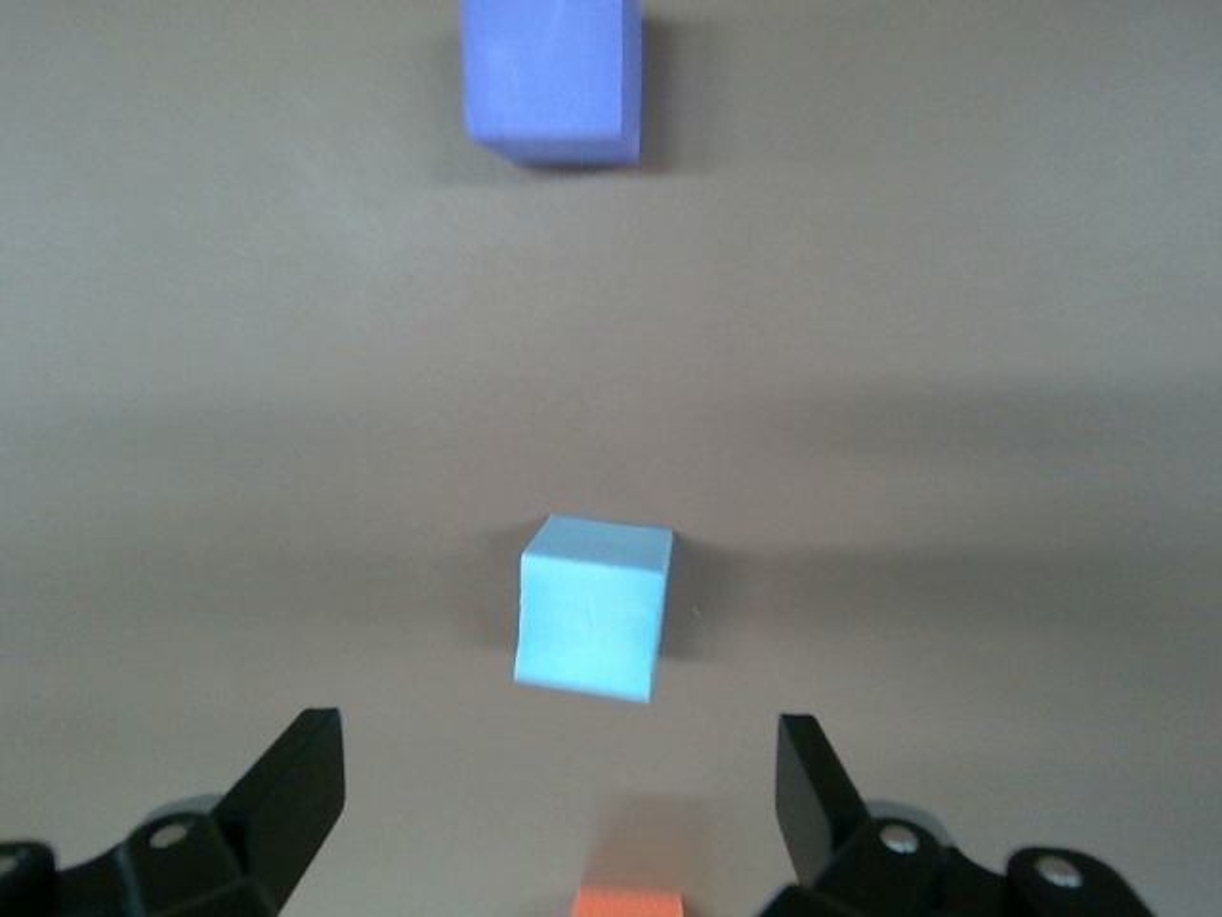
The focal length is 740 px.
(1) If you stretched a string from the purple block at (554, 81) straight to the blue block at (594, 606), how long would it be?
(A) 4 inches
(B) 8 inches
Solution: B
(2) With the gripper opened to 6 inches, will the blue block at (594, 606) fit between the fingers?
(A) Yes
(B) No
Solution: A
(3) I want to know how far the purple block at (554, 81) is from the camera.
(A) 1 inch
(B) 5 inches
(C) 11 inches
(D) 3 inches
Solution: C
(4) In this picture, how far from the camera is the blue block at (594, 606)?
(A) 12 inches
(B) 19 inches
Solution: A
